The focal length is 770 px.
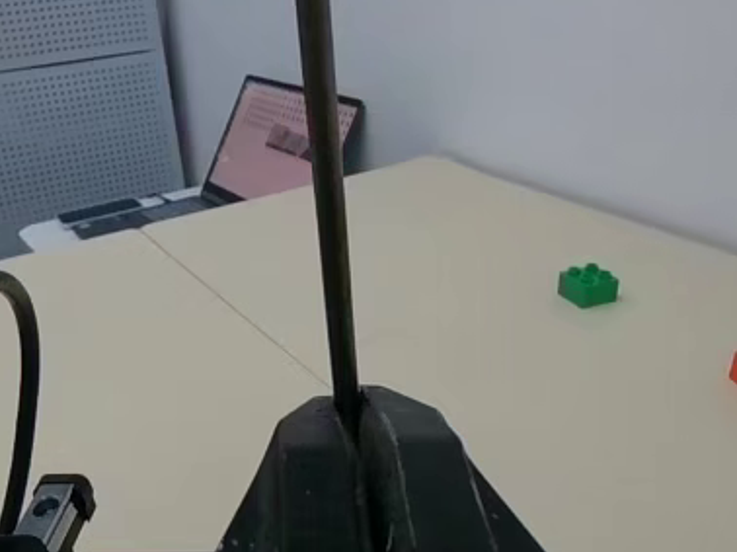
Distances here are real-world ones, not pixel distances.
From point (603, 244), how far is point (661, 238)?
1.92 inches

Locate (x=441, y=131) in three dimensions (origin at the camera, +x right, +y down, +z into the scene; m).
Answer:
(0.083, -0.168, 0.944)

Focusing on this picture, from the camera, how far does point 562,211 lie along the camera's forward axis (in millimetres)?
761

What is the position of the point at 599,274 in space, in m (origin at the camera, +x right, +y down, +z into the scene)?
(0.166, 0.000, 0.585)

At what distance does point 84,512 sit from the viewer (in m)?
0.16

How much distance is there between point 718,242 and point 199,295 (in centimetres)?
43.7

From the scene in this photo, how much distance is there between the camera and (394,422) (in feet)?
0.27

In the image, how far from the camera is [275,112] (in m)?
1.21

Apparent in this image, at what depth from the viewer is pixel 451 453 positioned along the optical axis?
76 millimetres

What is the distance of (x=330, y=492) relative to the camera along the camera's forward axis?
0.07 meters

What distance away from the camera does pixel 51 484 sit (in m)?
0.15

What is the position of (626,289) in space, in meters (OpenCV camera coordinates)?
(0.192, 0.012, 0.603)

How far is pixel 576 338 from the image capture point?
1.771 ft

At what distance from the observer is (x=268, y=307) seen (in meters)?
0.60
